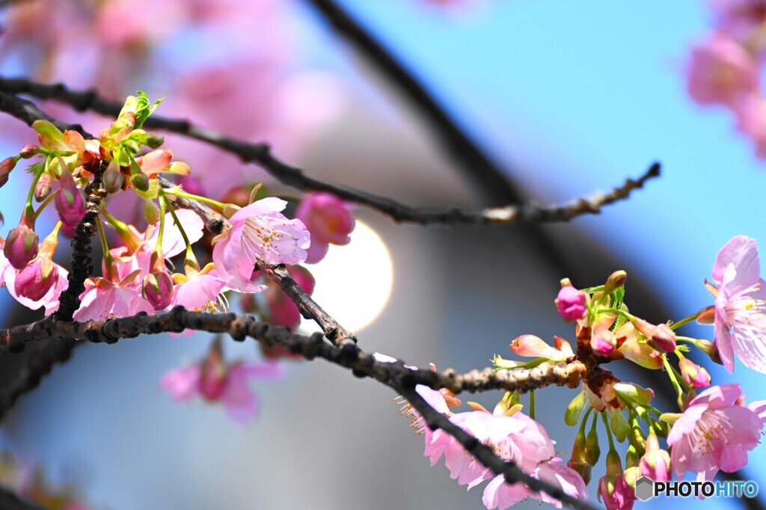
longest extent of the pink cherry blossom at x=493, y=434 (cm): 3.4
the pink cherry blossom at x=493, y=434 to the flower stem at x=196, y=197 straight line (cm): 10.2
